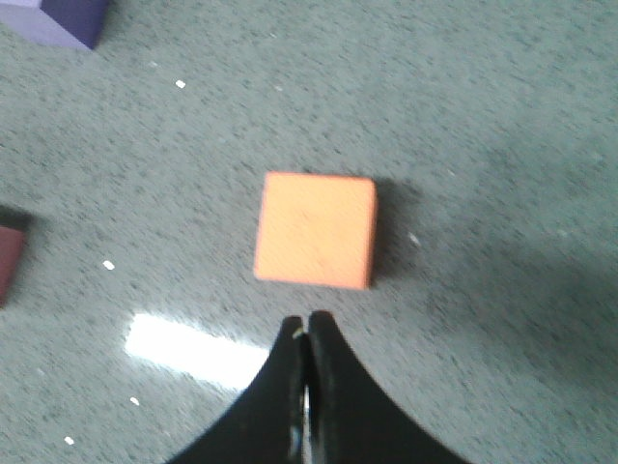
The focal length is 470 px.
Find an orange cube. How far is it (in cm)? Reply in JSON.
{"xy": [316, 230], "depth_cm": 25.3}
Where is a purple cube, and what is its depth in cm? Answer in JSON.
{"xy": [58, 19], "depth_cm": 32.9}
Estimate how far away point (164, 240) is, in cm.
33.4
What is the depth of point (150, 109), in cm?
35.2
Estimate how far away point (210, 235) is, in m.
0.33
